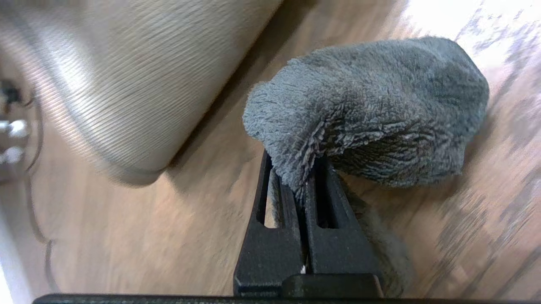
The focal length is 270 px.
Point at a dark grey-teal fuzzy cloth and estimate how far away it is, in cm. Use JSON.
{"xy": [374, 104], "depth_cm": 10.9}
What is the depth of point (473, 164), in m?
0.18
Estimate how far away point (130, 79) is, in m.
0.20
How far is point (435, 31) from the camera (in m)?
0.18
